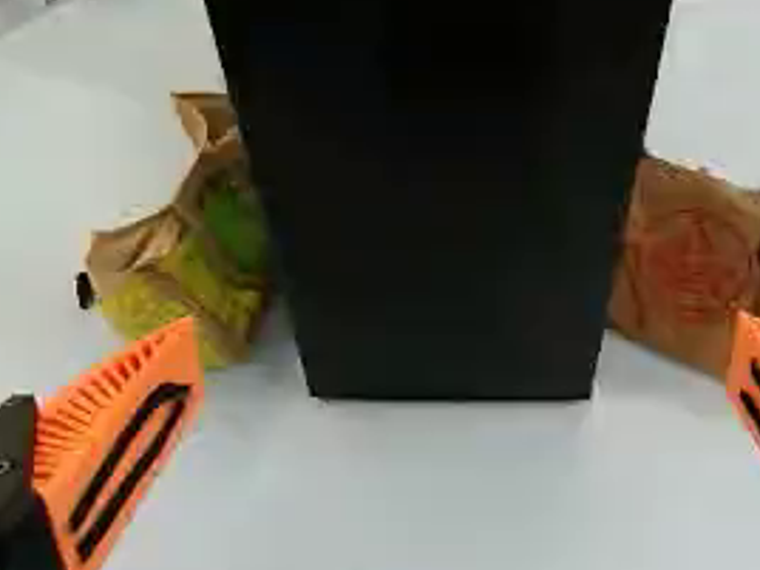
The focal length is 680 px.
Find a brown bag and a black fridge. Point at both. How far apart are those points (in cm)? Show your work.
Brown bag: at (693, 270), depth ≈ 108.9 cm
Black fridge: at (432, 117), depth ≈ 73.5 cm
Offset across the image ≈ 45.6 cm
Depth offset = 108.9 - 73.5 = 35.4 cm
Total distance = sqrt(offset across the image^2 + depth offset^2) = sqrt(45.6^2 + 35.4^2) = 57.7 cm
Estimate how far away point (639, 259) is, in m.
1.118
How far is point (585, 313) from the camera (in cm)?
94.3
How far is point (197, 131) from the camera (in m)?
1.169
